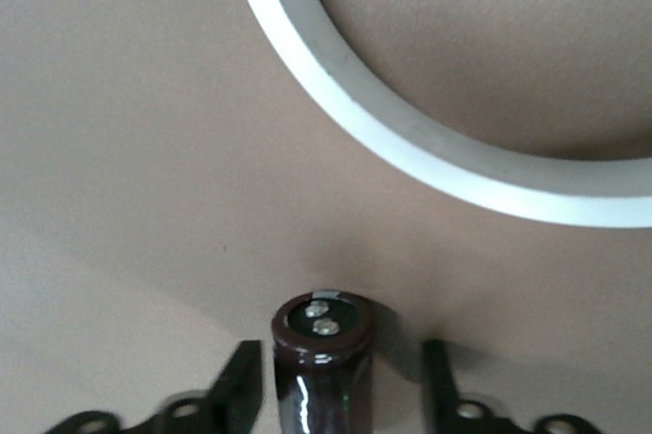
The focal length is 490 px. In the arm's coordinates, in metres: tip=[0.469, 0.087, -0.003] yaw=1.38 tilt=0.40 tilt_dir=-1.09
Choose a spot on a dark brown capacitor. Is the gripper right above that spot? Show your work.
Dark brown capacitor: at (325, 395)
Spot straight below the gripper: (339, 384)
Offset right in the image ≈ 0.006 m (measured in the arm's xy plane; from this camera angle, the point appears left of the landing spot)
Offset up in the image ≈ 0.016 m (measured in the arm's xy plane; from this camera angle, the point appears below the landing spot)
Image right, in the arm's axes = (cos(yaw), sin(yaw)) = (cos(1.38), sin(1.38)) = (0.190, 0.982)
Image up, in the arm's axes = (-sin(yaw), cos(yaw)) = (-0.982, 0.190)
Move = offset right * image right + offset up * image up = 0.006 * (0.190, 0.982) + 0.016 * (-0.982, 0.190) = (-0.015, 0.009) m
New position = tip + move = (0.469, 0.087) + (-0.015, 0.009) = (0.454, 0.096) m
Distance to move = sqrt((-0.015)^2 + 0.009^2) = 0.017 m
Lined up (within 0.02 m)? 0.017 < 0.02, so yes
